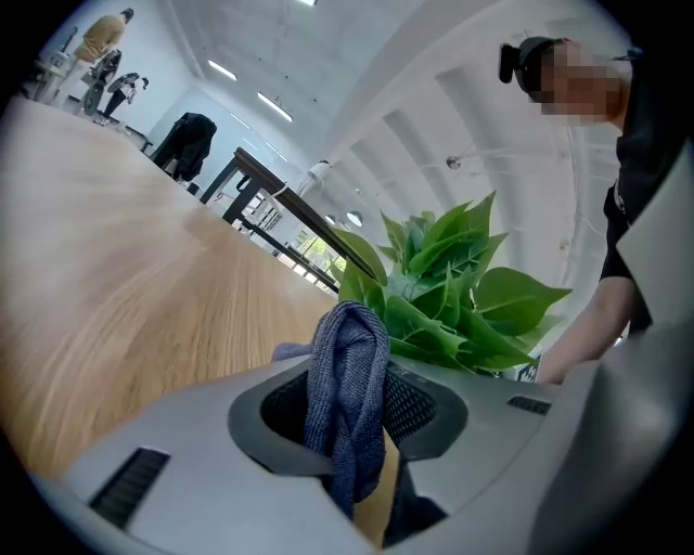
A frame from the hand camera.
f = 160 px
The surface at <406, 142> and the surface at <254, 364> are 371.2 cm apart.
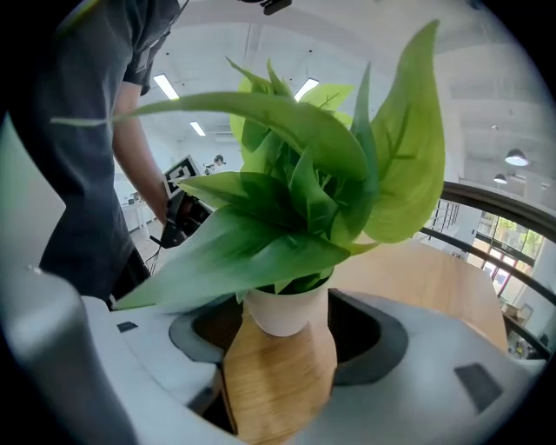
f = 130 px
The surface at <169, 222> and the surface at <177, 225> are 1.5 cm apart.
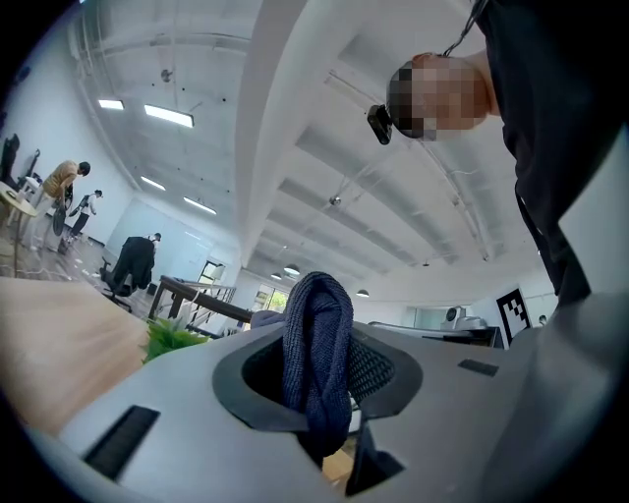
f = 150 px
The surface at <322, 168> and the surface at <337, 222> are 147.8 cm apart.
